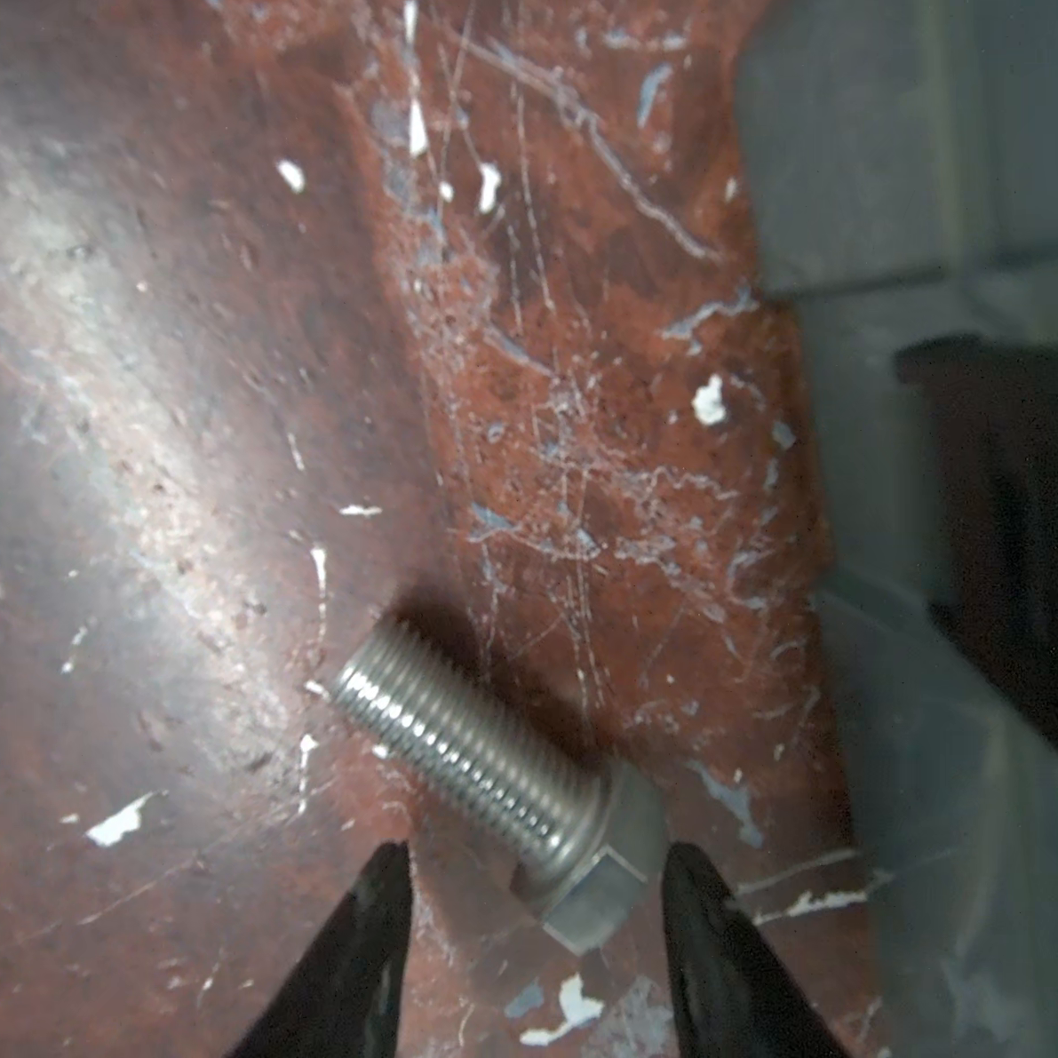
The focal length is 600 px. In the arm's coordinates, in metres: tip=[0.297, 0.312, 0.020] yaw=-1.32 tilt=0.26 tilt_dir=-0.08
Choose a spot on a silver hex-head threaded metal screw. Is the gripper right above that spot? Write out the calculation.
Silver hex-head threaded metal screw: pixel (483, 759)
Spot straight below the gripper: (523, 872)
Offset right in the picture ≈ -0.006 m
Offset up in the picture ≈ 0.021 m
Picture right, in the arm's axes = (cos(yaw), sin(yaw)) = (cos(-1.32), sin(-1.32)) = (0.248, -0.969)
Picture up, in the arm's axes = (-sin(yaw), cos(yaw)) = (0.969, 0.248)
Move = offset right × picture right + offset up × picture up = -0.006 × (0.248, -0.969) + 0.021 × (0.969, 0.248) = (0.019, 0.011) m
New position = tip + move = (0.297, 0.312) + (0.019, 0.011) = (0.316, 0.323) m
Length of the move = √(0.019² + 0.011²) = 0.022 m
Lined up (within 0.02 m)? 0.022 ≥ 0.02, so no
